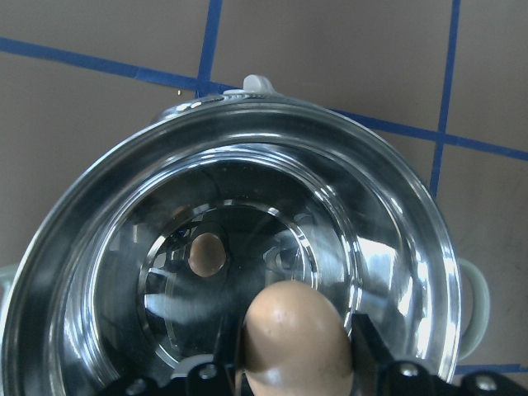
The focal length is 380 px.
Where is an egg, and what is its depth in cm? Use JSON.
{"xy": [295, 344], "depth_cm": 13.6}
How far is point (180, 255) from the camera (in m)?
0.271
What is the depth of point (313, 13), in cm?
33.8
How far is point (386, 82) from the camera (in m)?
0.363
